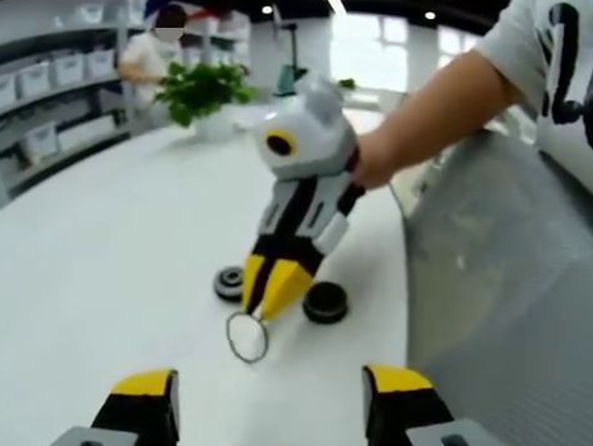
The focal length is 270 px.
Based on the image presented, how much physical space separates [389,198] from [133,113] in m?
2.50

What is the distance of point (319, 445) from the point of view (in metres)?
0.14

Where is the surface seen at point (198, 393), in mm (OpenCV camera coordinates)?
(-72, 130, 166)

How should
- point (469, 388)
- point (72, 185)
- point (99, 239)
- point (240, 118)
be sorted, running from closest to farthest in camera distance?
point (469, 388) < point (99, 239) < point (72, 185) < point (240, 118)

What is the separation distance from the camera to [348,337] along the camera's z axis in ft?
0.72

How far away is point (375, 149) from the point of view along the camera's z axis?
0.26 meters

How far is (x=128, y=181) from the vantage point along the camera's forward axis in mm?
579

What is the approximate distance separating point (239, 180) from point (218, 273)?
31.9 centimetres

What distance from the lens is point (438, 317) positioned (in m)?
0.24

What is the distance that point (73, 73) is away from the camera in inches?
52.67

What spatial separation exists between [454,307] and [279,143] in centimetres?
22.8

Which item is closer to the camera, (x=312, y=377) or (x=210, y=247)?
(x=312, y=377)

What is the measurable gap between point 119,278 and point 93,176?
607 mm

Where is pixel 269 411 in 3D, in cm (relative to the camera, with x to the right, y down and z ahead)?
(-1.6, 13.5, 15.9)

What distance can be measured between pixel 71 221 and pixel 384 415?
0.59 metres

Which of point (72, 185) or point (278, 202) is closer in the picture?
point (278, 202)

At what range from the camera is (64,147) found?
1645 millimetres

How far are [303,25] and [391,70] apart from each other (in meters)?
1.66

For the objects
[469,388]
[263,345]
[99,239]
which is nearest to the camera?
[469,388]

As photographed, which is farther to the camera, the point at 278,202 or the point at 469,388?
the point at 278,202

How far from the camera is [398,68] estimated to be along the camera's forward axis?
12.277ft

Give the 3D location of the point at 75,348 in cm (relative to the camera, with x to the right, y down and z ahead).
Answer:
(-21.8, 12.1, 17.7)

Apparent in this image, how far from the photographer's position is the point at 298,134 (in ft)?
0.65
